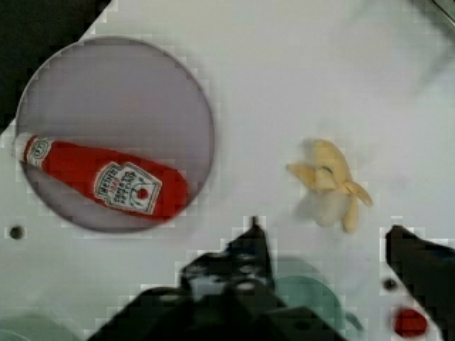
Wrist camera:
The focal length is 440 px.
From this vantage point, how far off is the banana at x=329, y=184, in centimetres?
approximately 56.0 centimetres
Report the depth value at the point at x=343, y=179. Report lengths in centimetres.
approximately 56.0 centimetres
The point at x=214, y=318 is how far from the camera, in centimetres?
approximately 10.5 centimetres
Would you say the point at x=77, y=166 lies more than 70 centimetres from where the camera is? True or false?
false
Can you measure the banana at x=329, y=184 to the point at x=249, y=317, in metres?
approximately 0.485 metres
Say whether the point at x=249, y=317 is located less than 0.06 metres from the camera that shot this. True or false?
false
